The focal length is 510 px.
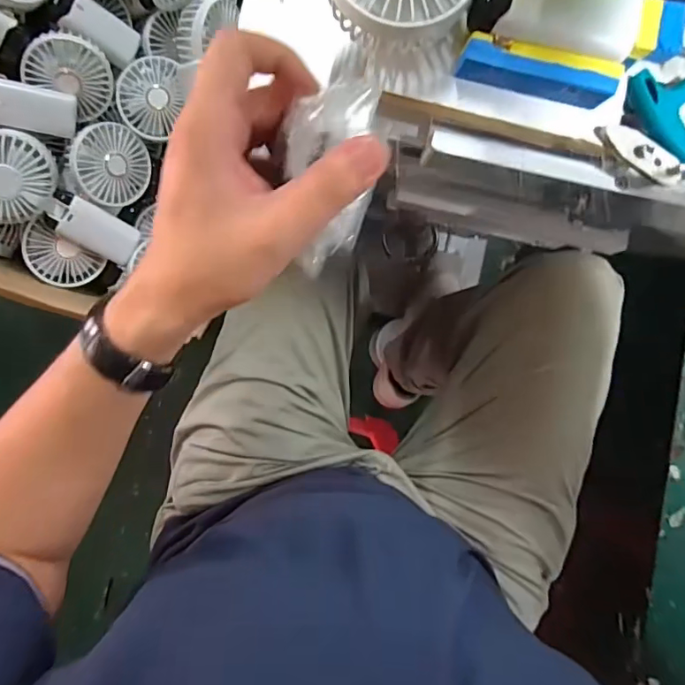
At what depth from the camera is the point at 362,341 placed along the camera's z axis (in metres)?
1.127

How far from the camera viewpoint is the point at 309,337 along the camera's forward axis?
0.542 meters

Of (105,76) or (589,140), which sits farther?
(105,76)

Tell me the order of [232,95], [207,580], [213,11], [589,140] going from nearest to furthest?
[232,95]
[207,580]
[589,140]
[213,11]

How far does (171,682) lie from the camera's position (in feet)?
0.672

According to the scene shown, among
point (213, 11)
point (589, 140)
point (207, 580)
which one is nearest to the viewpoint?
point (207, 580)

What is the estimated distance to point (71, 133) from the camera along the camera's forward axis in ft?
1.648

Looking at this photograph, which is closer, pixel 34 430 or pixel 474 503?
pixel 34 430

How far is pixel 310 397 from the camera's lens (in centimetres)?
55.7

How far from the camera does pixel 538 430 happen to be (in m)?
0.523

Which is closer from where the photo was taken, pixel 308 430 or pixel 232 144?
pixel 232 144

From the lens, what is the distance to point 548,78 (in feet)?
1.020

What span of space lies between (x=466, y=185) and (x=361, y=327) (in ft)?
2.377

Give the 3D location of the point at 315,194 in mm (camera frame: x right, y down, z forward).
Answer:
(-13, -66, 222)

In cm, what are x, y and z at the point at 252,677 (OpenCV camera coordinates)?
(-3.7, 13.3, 21.5)

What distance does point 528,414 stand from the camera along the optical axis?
1.720 ft

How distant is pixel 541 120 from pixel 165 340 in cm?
27.4

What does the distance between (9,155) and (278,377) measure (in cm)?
34.7

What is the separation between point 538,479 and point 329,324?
0.254 m

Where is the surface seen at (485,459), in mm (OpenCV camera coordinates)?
(140, 114, 540)

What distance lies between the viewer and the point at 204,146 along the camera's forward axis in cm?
22.1

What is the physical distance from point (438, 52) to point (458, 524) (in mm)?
437

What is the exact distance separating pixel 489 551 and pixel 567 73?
16.96 inches
